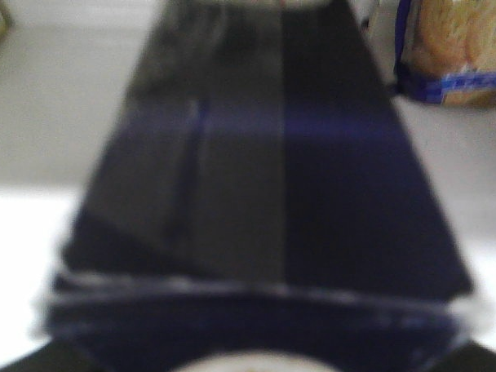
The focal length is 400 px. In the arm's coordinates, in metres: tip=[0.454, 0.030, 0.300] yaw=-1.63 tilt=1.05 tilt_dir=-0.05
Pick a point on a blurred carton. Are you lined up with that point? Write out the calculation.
Blurred carton: at (276, 204)
Spot straight below the gripper: (250, 283)
Offset right in the image ≈ 0.003 m
Offset up in the image ≈ -0.013 m (measured in the arm's xy plane; from this camera angle, the point appears above the landing spot)
Image right, in the arm's axes = (cos(yaw), sin(yaw)) = (cos(-1.63), sin(-1.63)) = (-0.059, -0.998)
Image up, in the arm's axes = (-sin(yaw), cos(yaw)) = (0.998, -0.059)
Move = offset right × image right + offset up × image up = 0.003 × (-0.059, -0.998) + (-0.013) × (0.998, -0.059) = (-0.013, -0.002) m
New position = tip + move = (0.454, 0.030) + (-0.013, -0.002) = (0.441, 0.028) m
Distance to move = √((-0.013)² + (-0.002)²) = 0.013 m
Lined up (within 0.02 m)? 0.013 < 0.02, so yes
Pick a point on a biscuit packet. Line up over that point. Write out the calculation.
Biscuit packet: at (455, 49)
Spot straight below the gripper: (250, 283)
Offset right in the image ≈ 0.111 m
Offset up in the image ≈ 0.145 m
Image right, in the arm's axes = (cos(yaw), sin(yaw)) = (cos(-1.63), sin(-1.63)) = (-0.059, -0.998)
Image up, in the arm's axes = (-sin(yaw), cos(yaw)) = (0.998, -0.059)
Move = offset right × image right + offset up × image up = 0.111 × (-0.059, -0.998) + 0.145 × (0.998, -0.059) = (0.138, -0.119) m
New position = tip + move = (0.454, 0.030) + (0.138, -0.119) = (0.592, -0.089) m
Distance to move = √(0.138² + (-0.119)²) = 0.182 m
Lined up before moving (within 0.02 m)? 0.182 ≥ 0.02, so no
